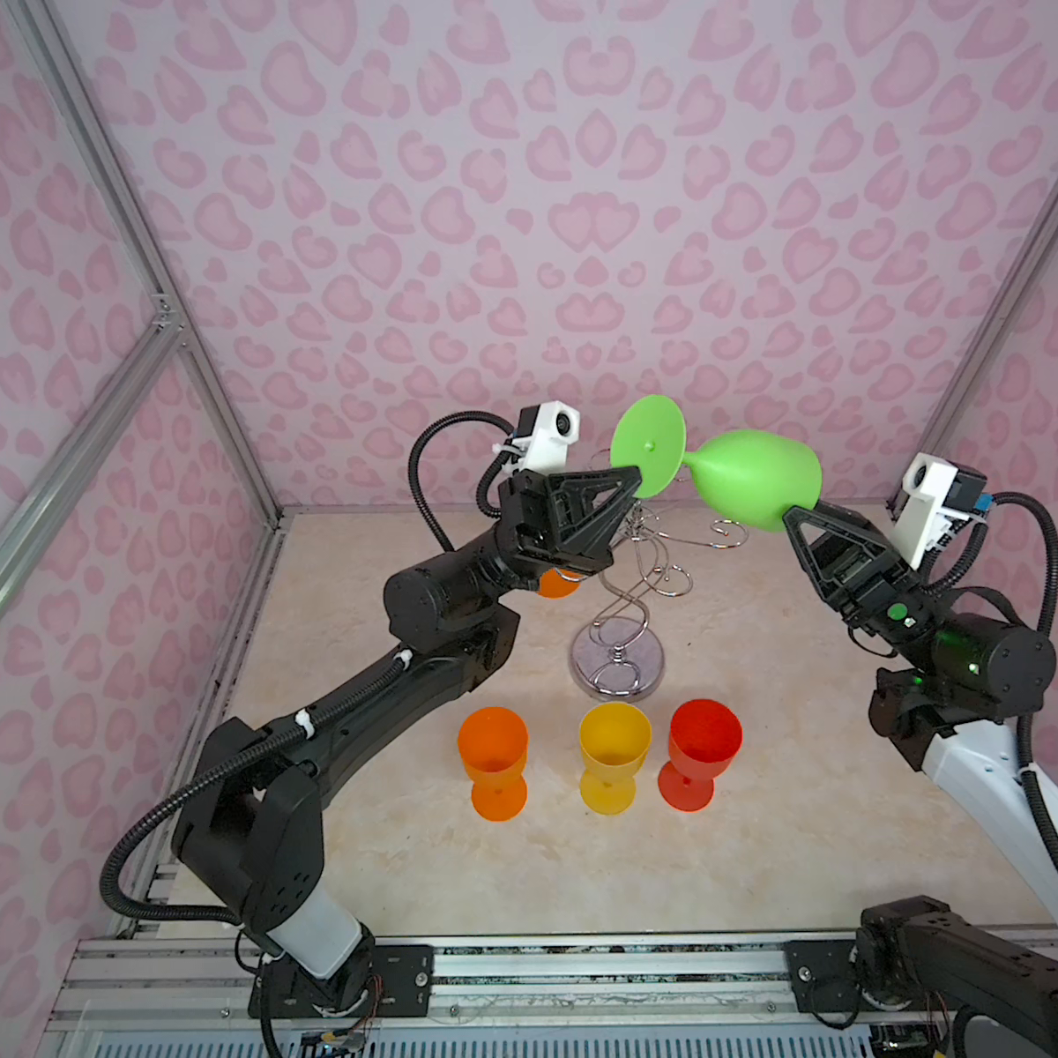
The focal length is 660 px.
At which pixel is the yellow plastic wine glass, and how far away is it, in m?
(614, 742), 0.830 m
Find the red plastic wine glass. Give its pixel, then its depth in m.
(705, 734), 0.791 m
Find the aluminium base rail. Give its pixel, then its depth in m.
(632, 998), 0.739 m
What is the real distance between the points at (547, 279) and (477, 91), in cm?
23.8
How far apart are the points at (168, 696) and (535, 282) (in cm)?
81.0
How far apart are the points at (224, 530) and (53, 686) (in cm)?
42.8
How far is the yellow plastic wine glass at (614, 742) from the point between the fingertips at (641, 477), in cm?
44.8
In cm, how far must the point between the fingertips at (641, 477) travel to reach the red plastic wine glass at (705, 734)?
42.2
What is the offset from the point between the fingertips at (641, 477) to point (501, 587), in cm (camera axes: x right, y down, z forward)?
-11.0, 8.5, 7.8
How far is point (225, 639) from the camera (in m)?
1.102
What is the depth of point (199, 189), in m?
0.841
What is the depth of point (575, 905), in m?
0.807
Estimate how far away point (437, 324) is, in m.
0.990
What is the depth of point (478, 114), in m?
0.794
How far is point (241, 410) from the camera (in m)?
1.093
